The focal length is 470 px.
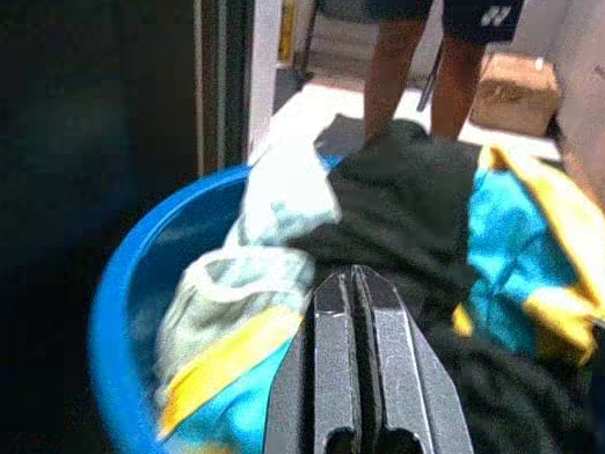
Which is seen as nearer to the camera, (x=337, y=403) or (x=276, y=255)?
(x=337, y=403)

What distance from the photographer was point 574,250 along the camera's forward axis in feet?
0.96

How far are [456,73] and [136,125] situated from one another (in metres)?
1.05

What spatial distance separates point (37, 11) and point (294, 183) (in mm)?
158

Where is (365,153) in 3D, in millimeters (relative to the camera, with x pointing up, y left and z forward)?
(53, -45, 342)

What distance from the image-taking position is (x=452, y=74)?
46.93 inches

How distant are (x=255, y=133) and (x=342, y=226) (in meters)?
1.00

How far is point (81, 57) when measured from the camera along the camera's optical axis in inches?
9.71

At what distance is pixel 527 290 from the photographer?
0.973 ft

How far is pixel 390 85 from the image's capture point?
4.018 feet

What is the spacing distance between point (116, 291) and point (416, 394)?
18.8cm

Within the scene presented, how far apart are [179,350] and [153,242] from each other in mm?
77

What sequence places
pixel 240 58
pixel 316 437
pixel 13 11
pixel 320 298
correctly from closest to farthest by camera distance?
pixel 316 437
pixel 320 298
pixel 13 11
pixel 240 58

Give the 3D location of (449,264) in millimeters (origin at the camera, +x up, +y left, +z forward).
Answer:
(-25, -94, 308)

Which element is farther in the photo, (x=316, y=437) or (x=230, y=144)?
(x=230, y=144)

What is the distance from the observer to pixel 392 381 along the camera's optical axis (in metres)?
0.07

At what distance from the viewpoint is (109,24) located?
265mm

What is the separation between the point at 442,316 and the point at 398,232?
58mm

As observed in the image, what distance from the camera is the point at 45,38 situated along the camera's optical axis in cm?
21.7

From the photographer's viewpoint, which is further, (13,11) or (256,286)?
(256,286)

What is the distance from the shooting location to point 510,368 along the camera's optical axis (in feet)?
0.81

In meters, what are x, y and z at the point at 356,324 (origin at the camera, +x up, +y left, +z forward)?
(-0.019, -0.010, 0.090)

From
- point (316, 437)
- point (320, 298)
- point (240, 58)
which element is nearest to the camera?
point (316, 437)
